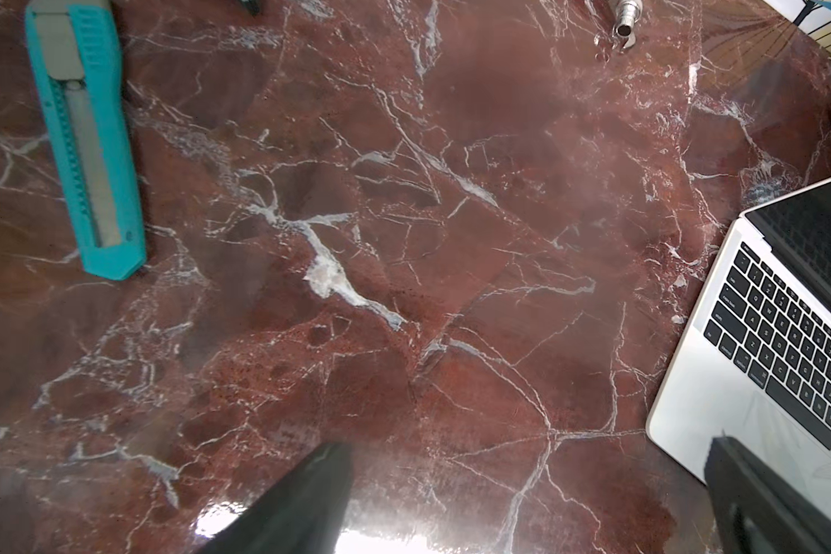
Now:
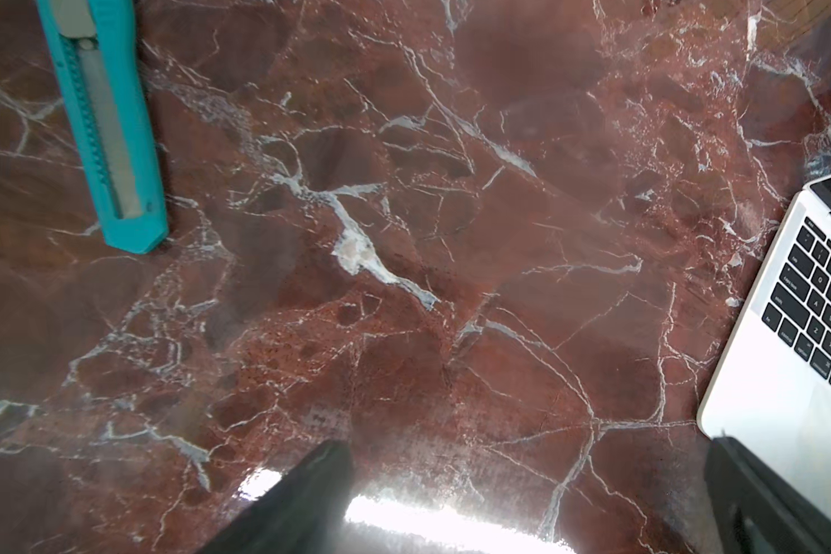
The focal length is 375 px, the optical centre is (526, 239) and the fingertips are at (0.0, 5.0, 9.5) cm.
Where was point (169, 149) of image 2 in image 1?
[149, 182]
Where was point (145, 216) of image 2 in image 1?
[124, 245]
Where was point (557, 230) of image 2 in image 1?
[517, 255]
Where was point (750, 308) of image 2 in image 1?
[693, 324]
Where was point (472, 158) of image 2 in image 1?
[438, 189]
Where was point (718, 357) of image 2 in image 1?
[665, 370]
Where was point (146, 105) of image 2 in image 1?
[129, 140]
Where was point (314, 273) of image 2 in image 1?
[287, 297]
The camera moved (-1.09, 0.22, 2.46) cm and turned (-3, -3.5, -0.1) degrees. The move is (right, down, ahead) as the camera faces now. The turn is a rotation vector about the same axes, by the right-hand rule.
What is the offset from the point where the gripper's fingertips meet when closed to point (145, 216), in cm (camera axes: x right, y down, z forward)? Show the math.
In image 1: (124, 245)
Lens distortion: small
With the camera's turn undone = (124, 245) rotated by (3, 3.5, 0.1) degrees = (170, 225)
Shift in x = 170 - 145 = 25 px
Pixels from centre = 170 - 526 = -356 px
Depth = (focal length * move right - pixels from centre * move ahead) / shift = (375 * (-1.09) - (-356) * 2.46) / 25 = (-408.75 - (-875.76)) / 25 = 467.01 / 25 = 18.7 cm
Right of the camera = (x - centre x) * depth / focal length = (145 - 526) * 18.7 / 375 = -19.0 cm
Down from the camera = (y - centre y) * depth / focal length = (216 - 239) * 18.7 / 375 = -1.1 cm
From the fingertips = (right, down, depth) - fingertips = (-19.0, -1.1, 18.7) - (0.0, 5.0, 9.5) = (-19.0, -6.1, 9.2) cm
Is that point where the fingertips would close? no
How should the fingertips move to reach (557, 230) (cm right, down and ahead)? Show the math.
In image 1: (517, 255)
Lens distortion: small
With the camera's turn undone = (517, 255) rotated by (3, 3.5, 0.1) degrees = (540, 235)
Shift in x = 540 - 557 = -17 px
Pixels from centre = 540 - 526 = 14 px
Depth = (focal length * move right - pixels from centre * move ahead) / shift = (375 * (-1.09) - 14 * 2.46) / (-17) = (-408.75 - 34.44) / (-17) = -443.19 / (-17) = 26.1 cm
Right of the camera = (x - centre x) * depth / focal length = (557 - 526) * 26.1 / 375 = 2.2 cm
Down from the camera = (y - centre y) * depth / focal length = (230 - 239) * 26.1 / 375 = -0.6 cm
From the fingertips = (right, down, depth) - fingertips = (2.2, -0.6, 26.1) - (0.0, 5.0, 9.5) = (2.2, -5.6, 16.6) cm
Is that point where the fingertips would close? no
